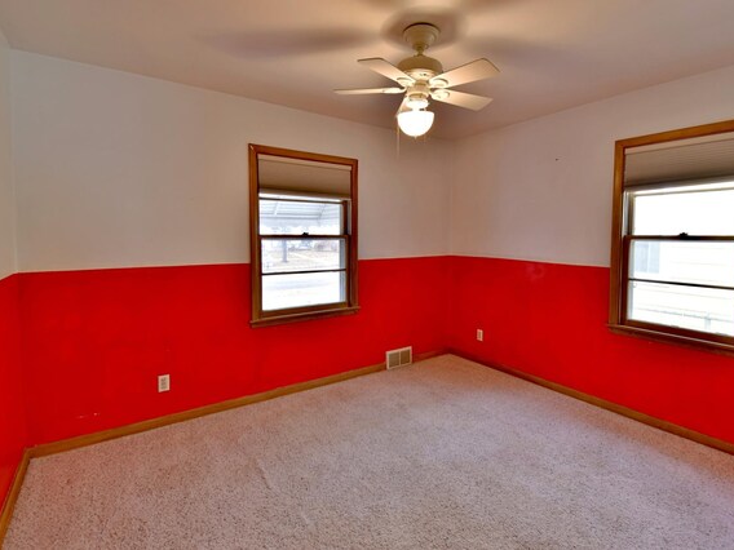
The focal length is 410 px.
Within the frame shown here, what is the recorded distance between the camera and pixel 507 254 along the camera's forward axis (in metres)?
4.12

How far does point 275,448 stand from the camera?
273cm

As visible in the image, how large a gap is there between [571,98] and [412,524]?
10.5 feet

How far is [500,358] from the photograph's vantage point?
13.8 feet

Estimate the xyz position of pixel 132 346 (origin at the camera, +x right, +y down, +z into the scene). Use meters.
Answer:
(-1.64, 0.50, 2.89)

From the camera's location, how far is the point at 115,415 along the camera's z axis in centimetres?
285

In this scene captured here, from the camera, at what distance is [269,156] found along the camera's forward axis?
339cm

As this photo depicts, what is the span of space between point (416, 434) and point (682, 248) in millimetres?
2314

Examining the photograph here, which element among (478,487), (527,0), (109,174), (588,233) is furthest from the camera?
(588,233)

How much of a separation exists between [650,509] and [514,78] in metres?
2.71

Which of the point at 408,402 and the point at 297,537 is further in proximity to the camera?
the point at 408,402

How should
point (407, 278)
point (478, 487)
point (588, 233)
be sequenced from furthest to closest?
1. point (407, 278)
2. point (588, 233)
3. point (478, 487)

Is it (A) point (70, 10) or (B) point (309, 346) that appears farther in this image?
(B) point (309, 346)

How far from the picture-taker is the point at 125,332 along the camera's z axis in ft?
9.37

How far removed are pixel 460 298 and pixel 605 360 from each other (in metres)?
1.62

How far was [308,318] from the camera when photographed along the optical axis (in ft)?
12.0

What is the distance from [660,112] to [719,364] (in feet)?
5.84

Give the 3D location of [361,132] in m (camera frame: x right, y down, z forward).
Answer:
(-0.05, -1.36, 3.91)

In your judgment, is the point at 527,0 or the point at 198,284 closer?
the point at 527,0

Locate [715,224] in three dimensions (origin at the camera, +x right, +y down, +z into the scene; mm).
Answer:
(2328, -341, 2722)

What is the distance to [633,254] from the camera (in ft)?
10.4

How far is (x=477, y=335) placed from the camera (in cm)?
446

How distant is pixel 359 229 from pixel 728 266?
2784mm
